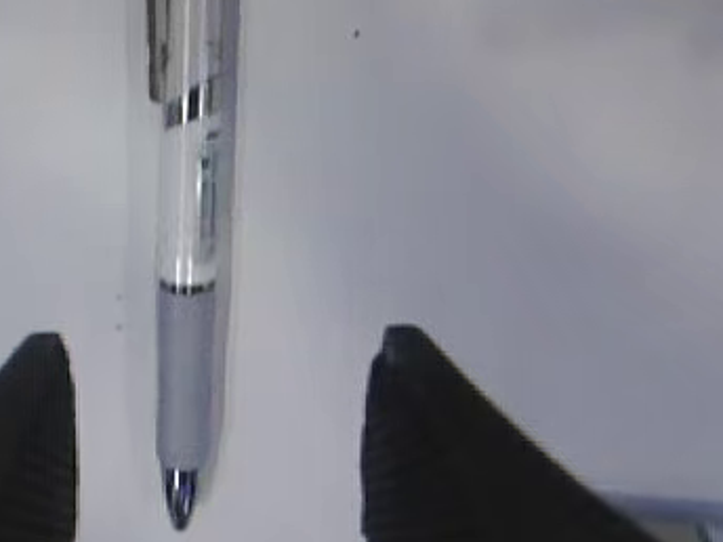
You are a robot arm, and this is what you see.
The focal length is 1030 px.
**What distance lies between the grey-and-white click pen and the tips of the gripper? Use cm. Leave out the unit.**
8.7

